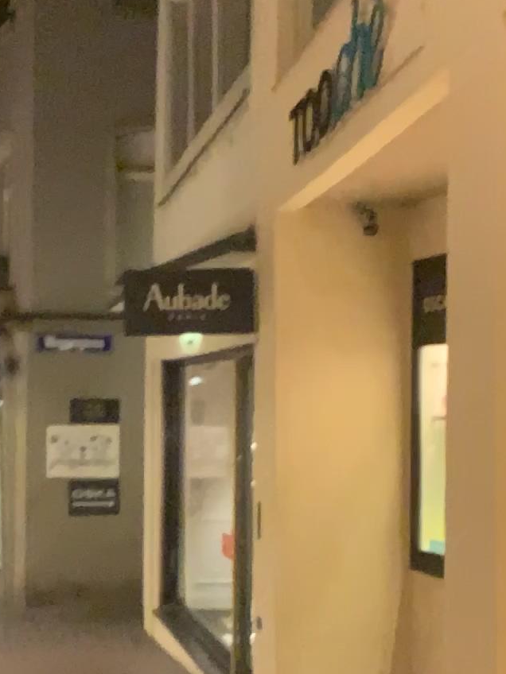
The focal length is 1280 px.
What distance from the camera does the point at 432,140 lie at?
416 cm

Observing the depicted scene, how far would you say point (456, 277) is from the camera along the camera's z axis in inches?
134

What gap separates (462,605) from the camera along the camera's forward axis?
3452 mm

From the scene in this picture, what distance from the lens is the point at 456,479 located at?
3.42 meters
